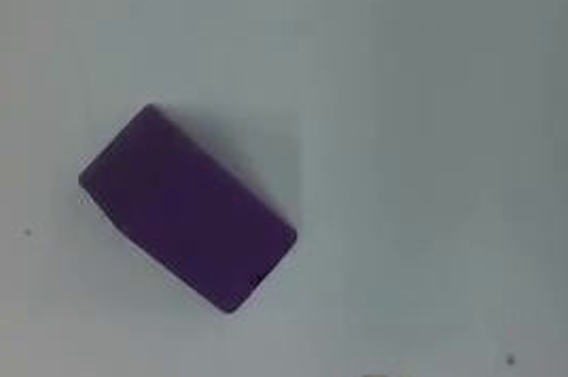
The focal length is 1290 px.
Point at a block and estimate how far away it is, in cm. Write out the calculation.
Location: (174, 202)
Opposite edges: (109, 144), (264, 279)
Apparent span = sqrt((264 - 109)^2 + (279 - 144)^2) = 206 px
True span ≈ 6.0 cm
Distance from the camera = focal length * true span / apparent span = 1290 * 6.0 / 206 = 37.6 cm
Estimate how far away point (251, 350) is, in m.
0.354
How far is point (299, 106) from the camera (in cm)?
37.1
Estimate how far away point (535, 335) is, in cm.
35.2
